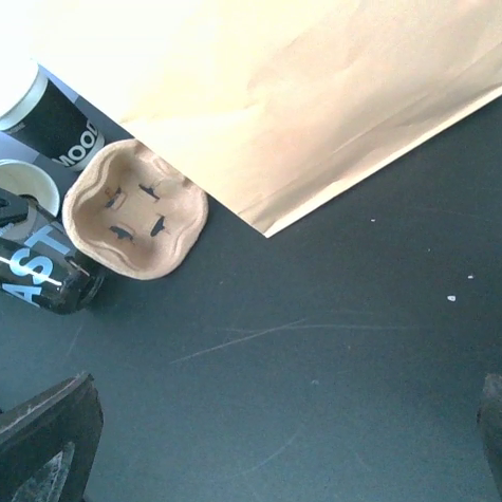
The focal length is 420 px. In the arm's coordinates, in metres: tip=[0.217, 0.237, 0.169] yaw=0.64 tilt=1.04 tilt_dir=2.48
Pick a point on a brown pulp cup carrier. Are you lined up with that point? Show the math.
Brown pulp cup carrier: pixel (135, 214)
Spot straight below the gripper: (413, 453)
Error right in the picture ≈ -0.215 m
Error up in the picture ≈ 0.207 m
Picture right, in the arm's axes = (cos(yaw), sin(yaw)) = (cos(0.64), sin(0.64)) = (0.802, 0.597)
Picture up, in the arm's axes = (-sin(yaw), cos(yaw)) = (-0.597, 0.802)
Move = error right × picture right + error up × picture up = -0.215 × (0.802, 0.597) + 0.207 × (-0.597, 0.802) = (-0.296, 0.038) m
Target = tip + move = (0.217, 0.237) + (-0.296, 0.038) = (-0.079, 0.275) m
Distance to move = √((-0.296)² + 0.038²) = 0.298 m
Lined up (within 0.02 m)? 0.298 ≥ 0.02, so no
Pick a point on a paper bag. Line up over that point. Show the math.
Paper bag: pixel (276, 100)
Spot straight below the gripper: (413, 453)
Error right in the picture ≈ -0.023 m
Error up in the picture ≈ 0.158 m
Picture right, in the arm's axes = (cos(yaw), sin(yaw)) = (cos(0.64), sin(0.64)) = (0.802, 0.597)
Picture up, in the arm's axes = (-sin(yaw), cos(yaw)) = (-0.597, 0.802)
Move = error right × picture right + error up × picture up = -0.023 × (0.802, 0.597) + 0.158 × (-0.597, 0.802) = (-0.113, 0.113) m
Target = tip + move = (0.217, 0.237) + (-0.113, 0.113) = (0.104, 0.350) m
Distance to move = √((-0.113)² + 0.113²) = 0.160 m
Lined up to begin with (within 0.02 m)? 0.160 ≥ 0.02, so no
